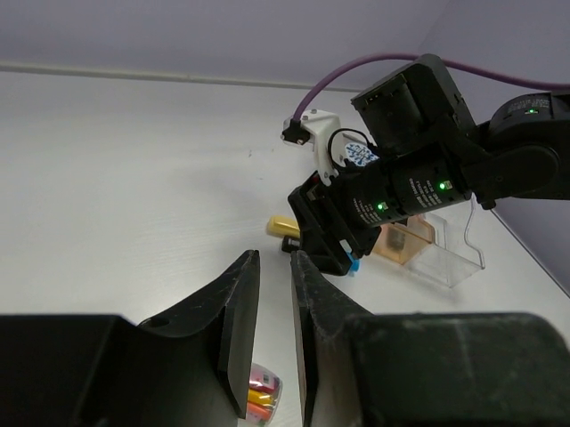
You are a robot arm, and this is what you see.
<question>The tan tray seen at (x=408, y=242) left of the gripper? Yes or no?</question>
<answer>no</answer>
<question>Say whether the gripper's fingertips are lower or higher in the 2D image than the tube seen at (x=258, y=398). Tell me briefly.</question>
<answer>The gripper's fingertips are higher in the 2D image.</answer>
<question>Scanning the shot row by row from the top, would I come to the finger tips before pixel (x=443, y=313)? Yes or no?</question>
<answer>Yes.</answer>
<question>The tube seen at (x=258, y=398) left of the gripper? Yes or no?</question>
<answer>yes</answer>
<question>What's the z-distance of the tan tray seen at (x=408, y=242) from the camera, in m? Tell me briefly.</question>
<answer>Looks like 0.469 m.</answer>
